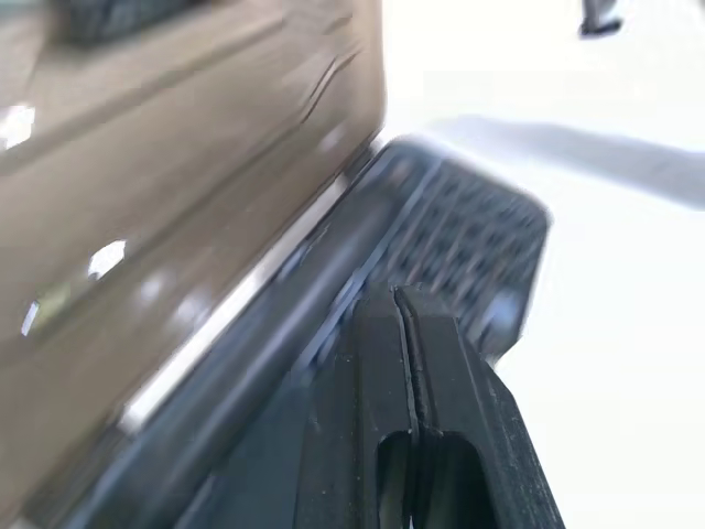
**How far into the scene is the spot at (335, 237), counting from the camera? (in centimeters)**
16.8 cm.

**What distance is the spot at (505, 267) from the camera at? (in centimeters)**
17.4 cm.

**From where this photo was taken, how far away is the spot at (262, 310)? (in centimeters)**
14.9 cm.

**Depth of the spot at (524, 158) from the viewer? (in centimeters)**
23.3 cm.

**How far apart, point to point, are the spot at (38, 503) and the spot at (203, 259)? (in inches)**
3.2 in.

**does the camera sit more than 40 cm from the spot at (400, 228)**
No.

